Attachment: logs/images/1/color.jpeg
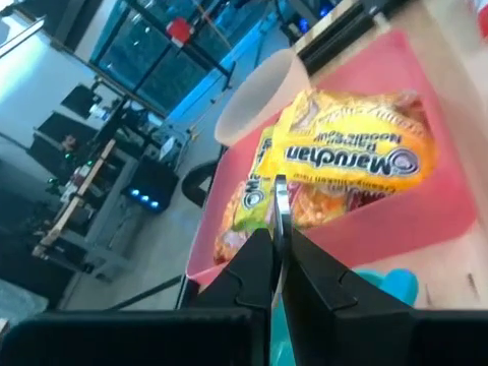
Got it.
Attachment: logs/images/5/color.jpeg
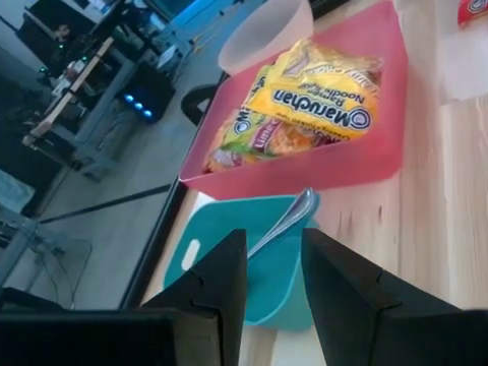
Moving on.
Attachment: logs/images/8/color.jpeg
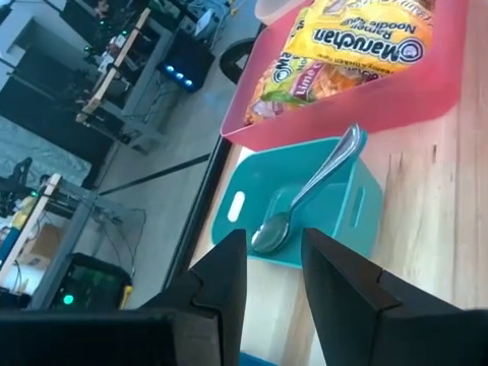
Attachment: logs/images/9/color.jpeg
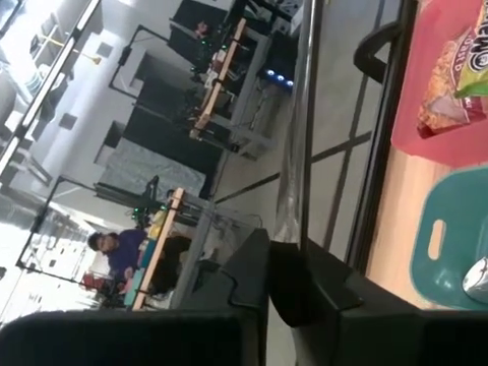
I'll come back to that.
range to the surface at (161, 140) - 393 cm
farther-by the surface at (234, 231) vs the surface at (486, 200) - 309 cm
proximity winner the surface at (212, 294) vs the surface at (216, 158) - the surface at (212, 294)
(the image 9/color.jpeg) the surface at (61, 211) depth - 355 cm
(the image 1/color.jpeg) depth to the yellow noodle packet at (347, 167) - 24 cm
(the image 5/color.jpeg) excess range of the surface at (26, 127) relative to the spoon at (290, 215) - 306 cm
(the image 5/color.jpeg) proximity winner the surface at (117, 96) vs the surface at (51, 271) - the surface at (51, 271)
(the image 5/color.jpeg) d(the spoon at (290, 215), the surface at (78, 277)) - 297 cm
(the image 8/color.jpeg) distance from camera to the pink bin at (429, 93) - 24 cm
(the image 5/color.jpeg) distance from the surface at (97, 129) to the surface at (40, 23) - 118 cm
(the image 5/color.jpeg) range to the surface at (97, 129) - 344 cm
